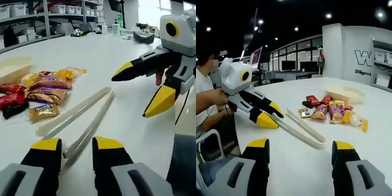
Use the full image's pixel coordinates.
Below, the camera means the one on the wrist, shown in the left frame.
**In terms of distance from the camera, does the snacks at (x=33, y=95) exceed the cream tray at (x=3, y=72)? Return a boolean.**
false

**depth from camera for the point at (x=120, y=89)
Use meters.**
0.223 m

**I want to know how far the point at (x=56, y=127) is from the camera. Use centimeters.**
14.1 cm

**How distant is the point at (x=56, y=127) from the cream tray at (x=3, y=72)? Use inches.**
12.9 in

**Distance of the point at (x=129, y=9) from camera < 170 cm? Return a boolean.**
false

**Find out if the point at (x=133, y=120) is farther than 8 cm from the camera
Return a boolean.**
true

